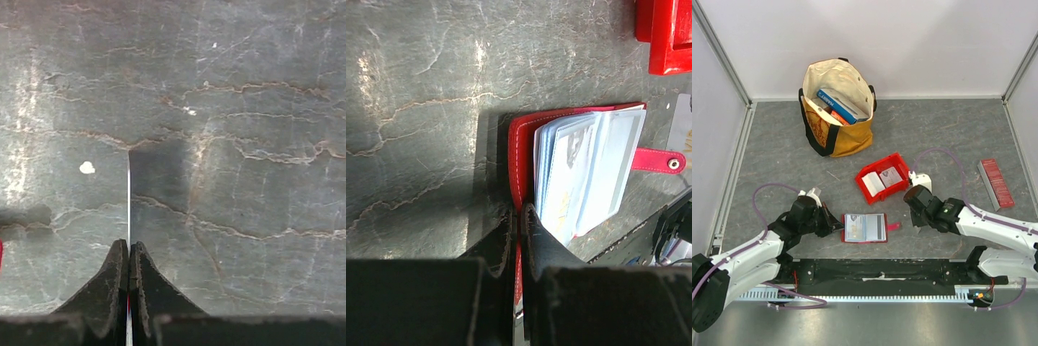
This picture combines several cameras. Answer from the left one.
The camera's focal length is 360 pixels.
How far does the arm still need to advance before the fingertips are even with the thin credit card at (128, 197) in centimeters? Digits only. 3.7
